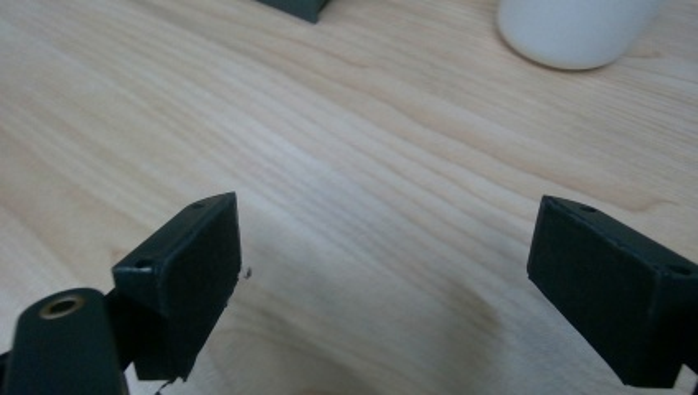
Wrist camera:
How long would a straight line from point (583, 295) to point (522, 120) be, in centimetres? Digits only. 10.0
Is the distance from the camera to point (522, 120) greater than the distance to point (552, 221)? Yep
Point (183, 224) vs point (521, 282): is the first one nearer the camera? Yep
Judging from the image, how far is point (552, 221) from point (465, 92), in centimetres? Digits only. 9.6
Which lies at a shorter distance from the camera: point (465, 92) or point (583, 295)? point (583, 295)
